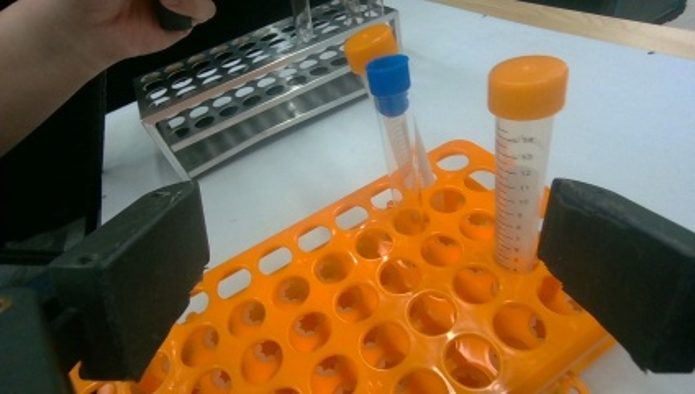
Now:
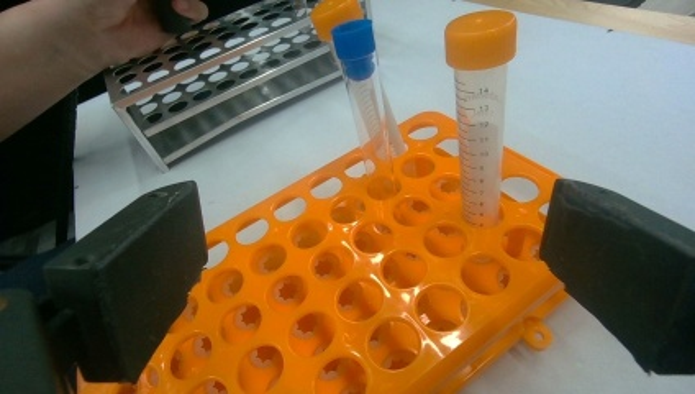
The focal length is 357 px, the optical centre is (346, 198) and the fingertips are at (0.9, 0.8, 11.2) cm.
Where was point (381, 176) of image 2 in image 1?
[409, 209]
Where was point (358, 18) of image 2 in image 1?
[393, 53]
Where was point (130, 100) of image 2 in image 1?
[159, 116]
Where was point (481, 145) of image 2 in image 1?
[520, 192]
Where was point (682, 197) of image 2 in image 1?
out of view
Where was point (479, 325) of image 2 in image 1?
[512, 385]
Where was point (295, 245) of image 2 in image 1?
[319, 278]
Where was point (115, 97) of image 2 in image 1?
[145, 112]
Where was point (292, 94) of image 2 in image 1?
[318, 110]
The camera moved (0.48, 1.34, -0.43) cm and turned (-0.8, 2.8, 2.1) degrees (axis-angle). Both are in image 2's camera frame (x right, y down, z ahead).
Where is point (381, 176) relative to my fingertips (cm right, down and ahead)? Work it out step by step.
Same point in image 1: (409, 209)
Lens distortion: small
Without the rotation = (409, 209) rotated by (0.8, -2.8, -2.1) degrees = (391, 202)
Disparity in y = 202 - 176 = 26 px
Pixels from centre = 202 - 198 = 4 px
Depth = (focal length × move down - pixels from centre × move ahead) / disparity = (357 × 1.34 - 4 × (-0.43)) / 26 = (478.38 - (-1.72)) / 26 = 480.1 / 26 = 18.5 cm
Right of the camera = (x - centre x) × depth / focal length = (381 - 346) × 18.5 / 357 = 1.8 cm
Down from the camera = (y - centre y) × depth / focal length = (176 - 198) × 18.5 / 357 = -1.1 cm
From the fingertips = (right, down, depth) - fingertips = (1.8, -1.1, 18.5) - (0.9, 0.8, 11.2) = (0.9, -1.9, 7.3) cm
Would closing now pinch that exact spot? no
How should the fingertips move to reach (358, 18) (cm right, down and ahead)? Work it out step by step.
Same point in image 1: (393, 53)
Lens distortion: small
Without the rotation = (393, 53) rotated by (0.8, -2.8, -2.1) degrees = (370, 47)
Disparity in y = 47 - 18 = 29 px
Pixels from centre = 47 - 198 = -151 px
Depth = (focal length × move down - pixels from centre × move ahead) / disparity = (357 × 1.34 - (-151) × (-0.43)) / 29 = (478.38 - 64.93) / 29 = 413.45 / 29 = 14.3 cm
Right of the camera = (x - centre x) × depth / focal length = (358 - 346) × 14.3 / 357 = 0.5 cm
Down from the camera = (y - centre y) × depth / focal length = (18 - 198) × 14.3 / 357 = -7.2 cm
From the fingertips = (right, down, depth) - fingertips = (0.5, -7.2, 14.3) - (0.9, 0.8, 11.2) = (-0.4, -8.0, 3.1) cm
Would closing now pinch that exact spot? no
